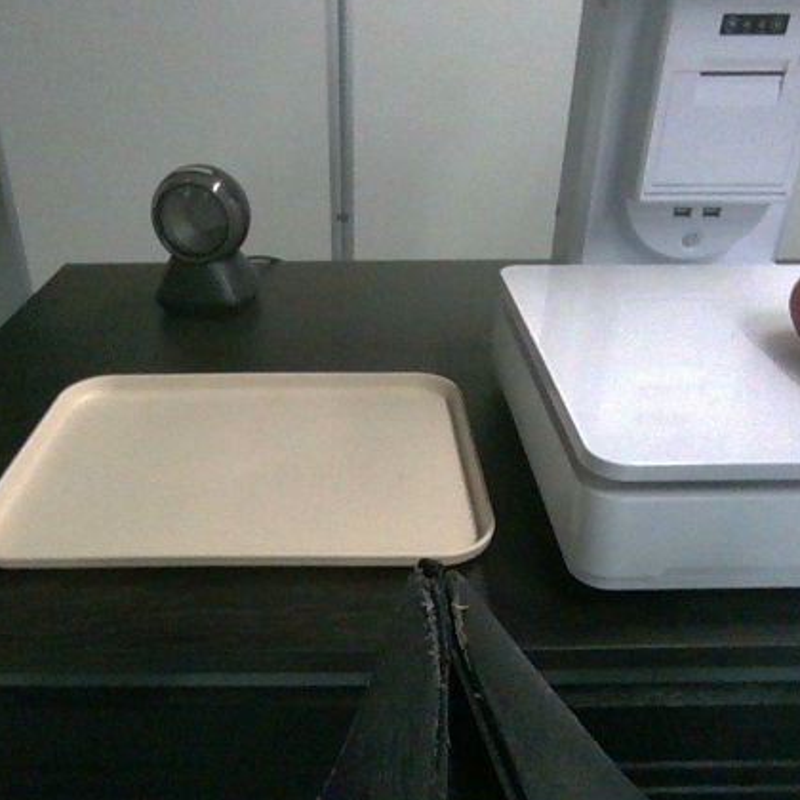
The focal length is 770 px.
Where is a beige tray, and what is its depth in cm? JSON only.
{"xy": [204, 467], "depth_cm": 50.8}
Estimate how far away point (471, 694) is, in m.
0.078
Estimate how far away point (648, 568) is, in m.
0.370
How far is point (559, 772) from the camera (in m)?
0.065
